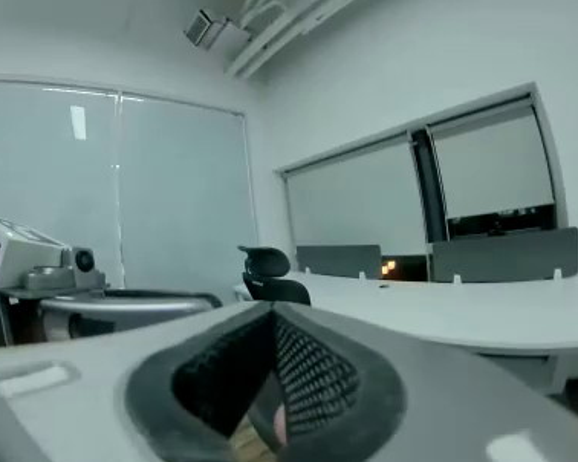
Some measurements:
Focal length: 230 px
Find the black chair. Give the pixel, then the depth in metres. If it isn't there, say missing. (269, 270), 1.2 m
